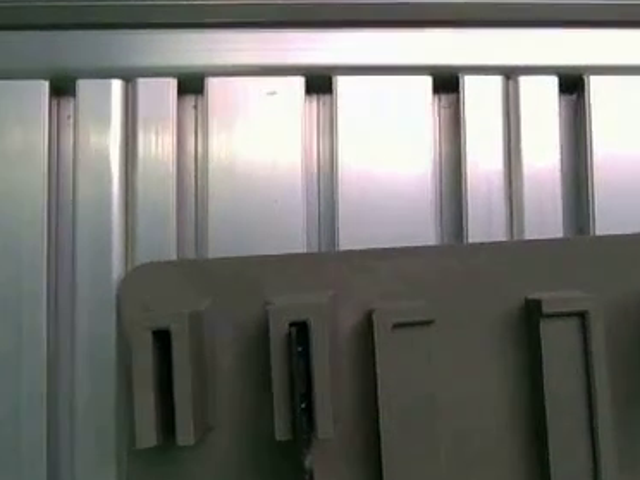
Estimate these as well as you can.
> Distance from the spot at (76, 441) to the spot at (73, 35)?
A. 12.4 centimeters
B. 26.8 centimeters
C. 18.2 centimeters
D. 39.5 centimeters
A
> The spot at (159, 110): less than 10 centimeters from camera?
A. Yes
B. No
B
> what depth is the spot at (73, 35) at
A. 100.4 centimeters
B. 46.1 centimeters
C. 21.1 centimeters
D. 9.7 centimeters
C
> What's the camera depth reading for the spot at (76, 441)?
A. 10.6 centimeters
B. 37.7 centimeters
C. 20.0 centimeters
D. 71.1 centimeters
C
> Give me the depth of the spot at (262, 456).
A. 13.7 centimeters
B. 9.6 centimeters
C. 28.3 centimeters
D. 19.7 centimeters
D
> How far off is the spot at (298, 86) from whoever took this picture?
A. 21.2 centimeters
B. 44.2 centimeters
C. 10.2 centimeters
A
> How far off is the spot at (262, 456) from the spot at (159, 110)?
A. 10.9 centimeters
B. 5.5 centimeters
A
